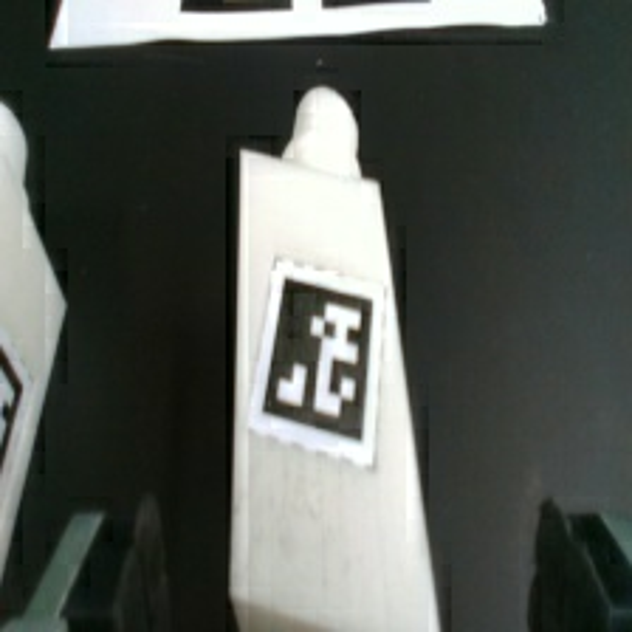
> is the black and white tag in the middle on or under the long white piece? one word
on
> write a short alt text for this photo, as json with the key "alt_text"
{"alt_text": "a long white piece with a black and white square-patterned tag, lying on a dark surface between two gripper fingers"}
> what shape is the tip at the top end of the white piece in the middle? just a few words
rounded, like a knob
> Figure out the depth difference between the spot at pixel column 396, row 218 and the closer spot at pixel column 57, row 591
Answer in millimeters.
88 millimeters
> Nearer to camera: the black tabletop at column 509, row 311, or the spot at column 317, row 382?
The spot at column 317, row 382
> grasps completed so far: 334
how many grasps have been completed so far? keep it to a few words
334 grasps
